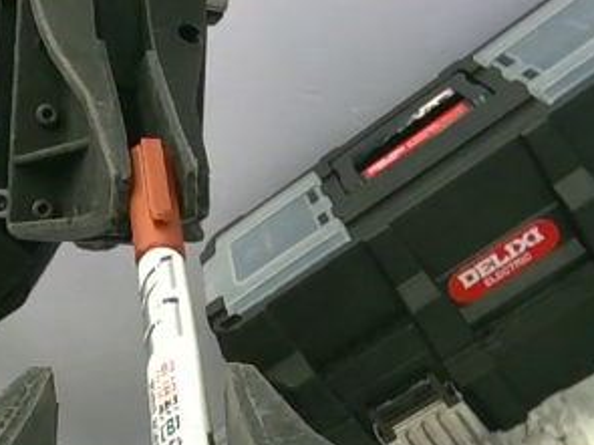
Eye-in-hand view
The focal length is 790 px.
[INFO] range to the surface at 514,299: 55.8 cm
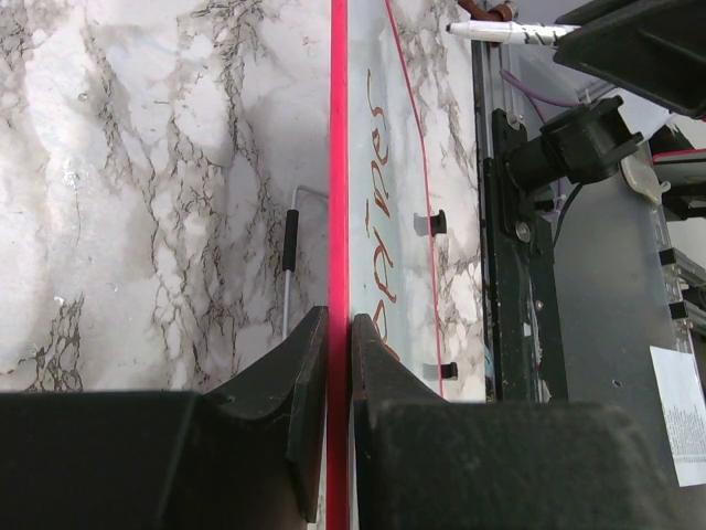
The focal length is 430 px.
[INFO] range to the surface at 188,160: 32.6 cm
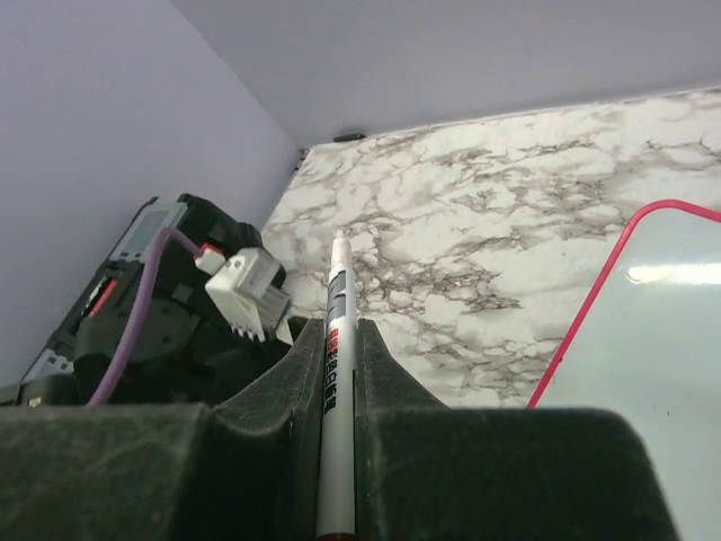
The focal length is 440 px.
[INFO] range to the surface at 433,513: 3.1 cm
